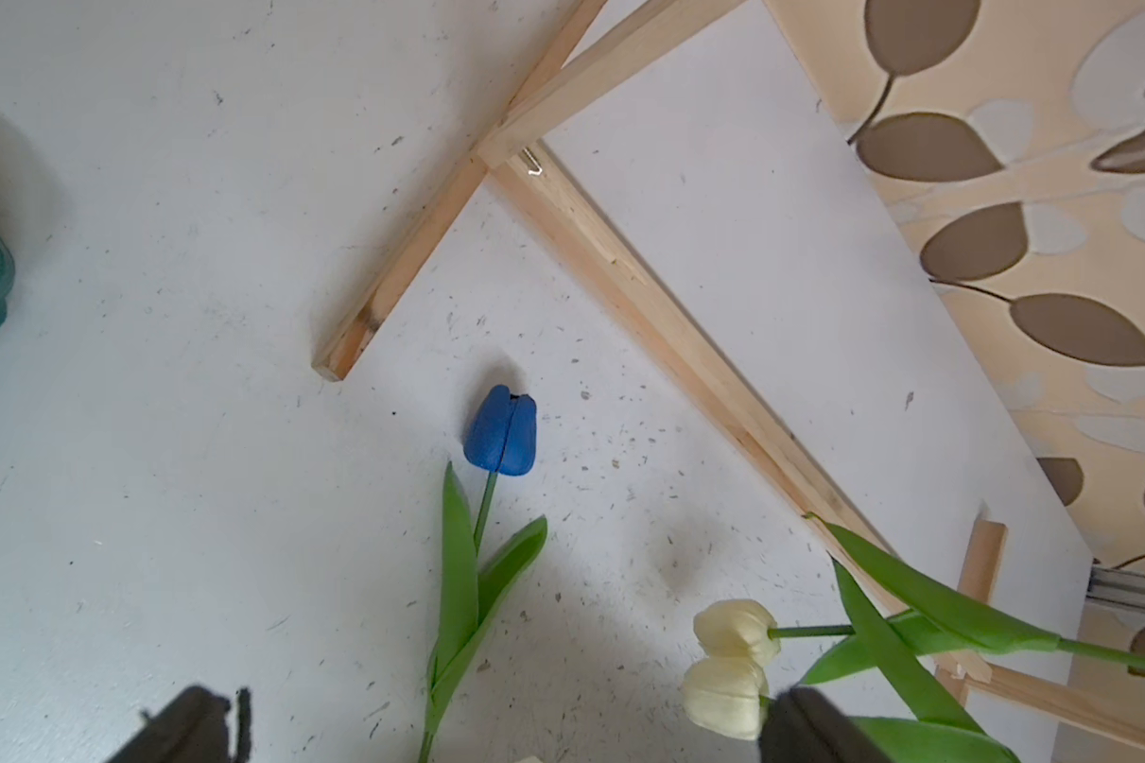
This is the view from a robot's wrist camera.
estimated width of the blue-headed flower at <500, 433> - 3.4 cm
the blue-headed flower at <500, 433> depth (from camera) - 31.3 cm
